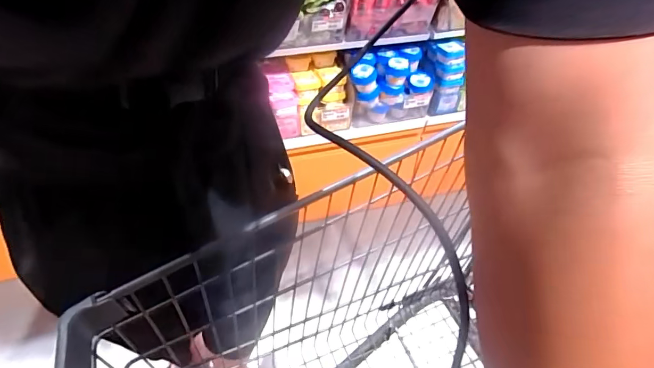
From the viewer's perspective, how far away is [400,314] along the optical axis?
0.756 metres

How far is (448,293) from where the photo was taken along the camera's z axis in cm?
77.4

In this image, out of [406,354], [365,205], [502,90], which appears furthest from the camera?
[406,354]

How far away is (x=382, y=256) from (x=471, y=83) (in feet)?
1.485

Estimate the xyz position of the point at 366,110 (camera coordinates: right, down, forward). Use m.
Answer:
(0.123, -0.228, 1.264)

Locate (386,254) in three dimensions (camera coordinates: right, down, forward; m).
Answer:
(0.087, 0.103, 0.597)

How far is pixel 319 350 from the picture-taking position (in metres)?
0.668

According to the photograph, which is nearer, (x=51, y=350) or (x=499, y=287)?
(x=499, y=287)

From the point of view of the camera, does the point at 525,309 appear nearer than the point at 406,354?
Yes

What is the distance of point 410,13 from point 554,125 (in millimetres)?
1045

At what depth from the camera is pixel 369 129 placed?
4.183ft

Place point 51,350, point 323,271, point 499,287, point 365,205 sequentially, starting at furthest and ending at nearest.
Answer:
1. point 51,350
2. point 323,271
3. point 365,205
4. point 499,287

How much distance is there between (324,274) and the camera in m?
0.556

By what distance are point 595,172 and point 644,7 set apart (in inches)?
2.00

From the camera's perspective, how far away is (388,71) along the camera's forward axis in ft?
3.779

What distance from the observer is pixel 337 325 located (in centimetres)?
66.6

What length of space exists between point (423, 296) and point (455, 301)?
0.068m

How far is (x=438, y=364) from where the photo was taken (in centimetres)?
68.0

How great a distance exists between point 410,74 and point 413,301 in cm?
71.2

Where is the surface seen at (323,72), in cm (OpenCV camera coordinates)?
(-1.1, -32.8, 119.7)

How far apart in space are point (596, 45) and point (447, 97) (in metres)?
1.177

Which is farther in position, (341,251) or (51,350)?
(51,350)

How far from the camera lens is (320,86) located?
1.204 metres
